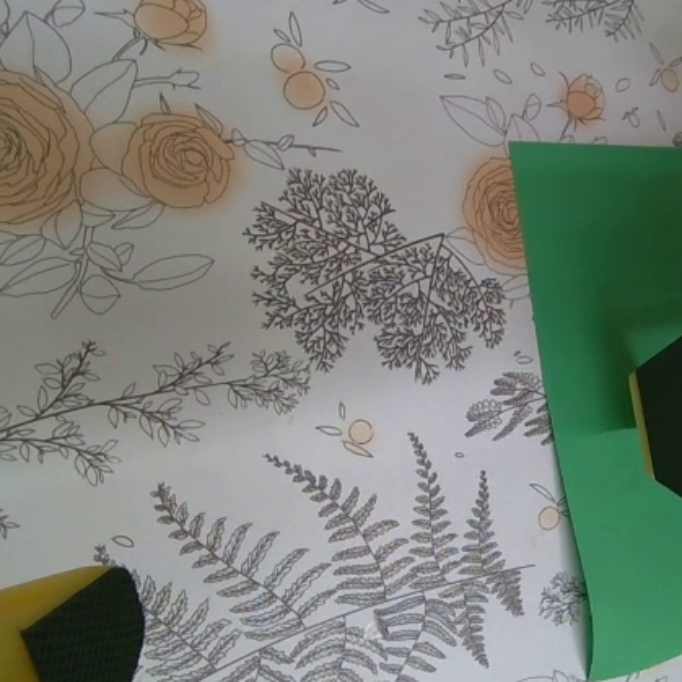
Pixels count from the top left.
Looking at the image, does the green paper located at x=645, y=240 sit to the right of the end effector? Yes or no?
yes
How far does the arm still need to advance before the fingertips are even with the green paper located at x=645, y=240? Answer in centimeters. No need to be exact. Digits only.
17
